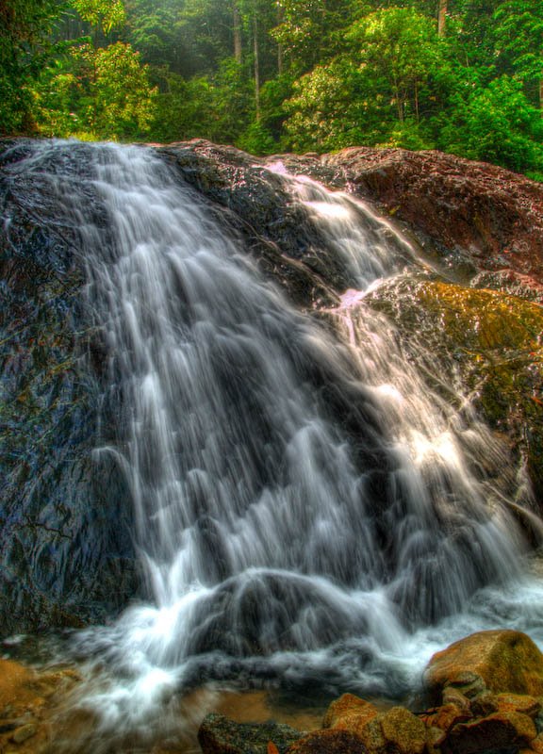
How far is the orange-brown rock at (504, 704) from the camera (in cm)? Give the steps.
Opposite edges: (472, 702), (542, 708)
True span ~ 31.4 cm
Span in pixels = sqrt((542 - 472)**2 + (708 - 702)**2) = 70 px
Focal length ~ 460 px
Distance = focal length * true span / span in pixels = 460 * 31.4 / 70 = 206.3 cm
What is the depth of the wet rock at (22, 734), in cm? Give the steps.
Opposite edges: (12, 740), (35, 725)
True span ~ 13.2 cm
Span in pixels = sqrt((35 - 12)**2 + (740 - 725)**2) = 27 px
Distance = focal length * true span / span in pixels = 460 * 13.2 / 27 = 224.9 cm
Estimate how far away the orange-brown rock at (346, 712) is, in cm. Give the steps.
Opposite edges: (325, 714), (377, 714)
True span ~ 25.5 cm
Span in pixels = 377 - 325 = 52 px
Distance = focal length * true span / span in pixels = 460 * 25.5 / 52 = 225.6 cm
